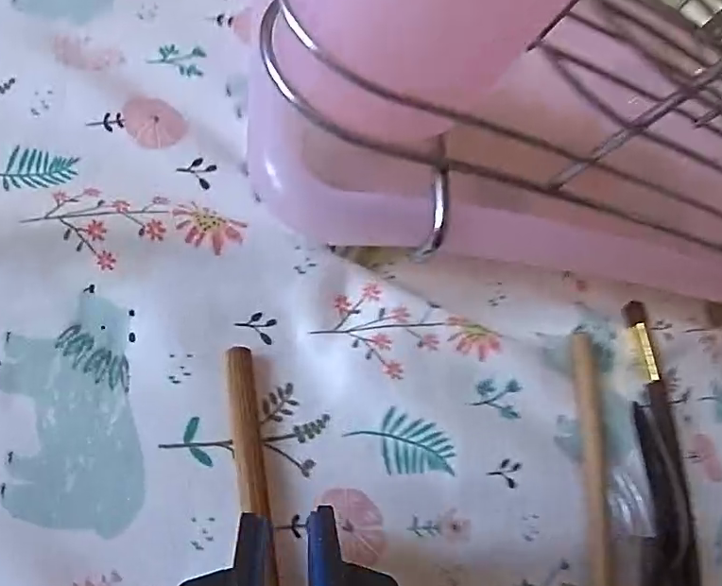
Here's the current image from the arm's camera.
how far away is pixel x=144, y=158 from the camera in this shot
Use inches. 6.3 inches
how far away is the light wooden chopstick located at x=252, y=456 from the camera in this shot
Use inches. 5.6 inches
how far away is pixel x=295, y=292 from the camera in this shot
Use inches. 6.5 inches
